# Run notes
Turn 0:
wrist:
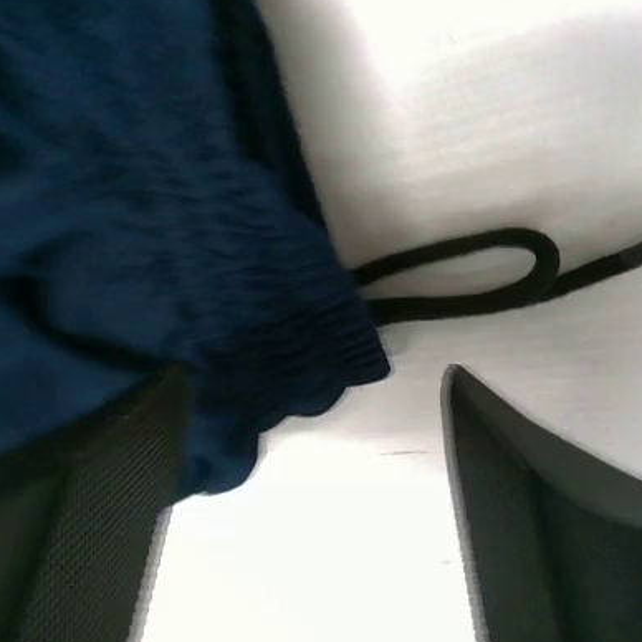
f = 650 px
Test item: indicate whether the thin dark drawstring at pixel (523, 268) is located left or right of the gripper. Right
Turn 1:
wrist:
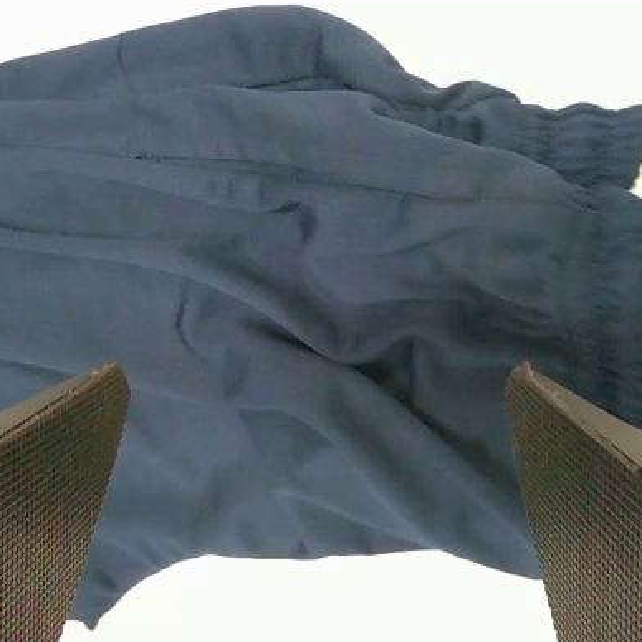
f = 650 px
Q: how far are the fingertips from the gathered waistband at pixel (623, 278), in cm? 11.2 cm
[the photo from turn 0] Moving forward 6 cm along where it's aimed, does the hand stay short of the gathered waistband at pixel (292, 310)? No
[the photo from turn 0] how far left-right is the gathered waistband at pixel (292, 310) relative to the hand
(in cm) 0.9 cm left
